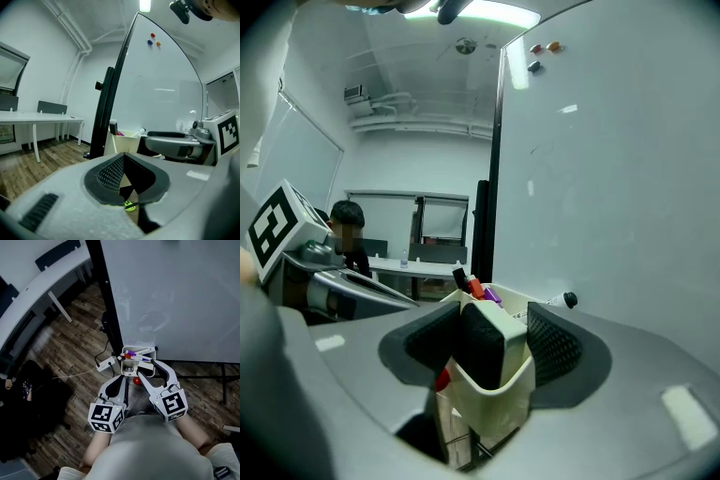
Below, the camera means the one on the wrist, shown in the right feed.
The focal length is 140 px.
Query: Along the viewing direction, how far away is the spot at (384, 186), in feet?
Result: It's roughly 6.6 feet from the lens.
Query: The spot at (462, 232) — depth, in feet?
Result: Roughly 7.7 feet from the viewpoint.
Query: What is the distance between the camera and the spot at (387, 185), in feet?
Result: 6.6 feet from the camera.
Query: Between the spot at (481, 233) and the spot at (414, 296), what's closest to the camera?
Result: That would be the spot at (481, 233).
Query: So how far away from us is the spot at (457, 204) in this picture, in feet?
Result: Estimated at 7.6 feet.
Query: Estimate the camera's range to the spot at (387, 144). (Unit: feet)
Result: I'd estimate 6.4 feet.
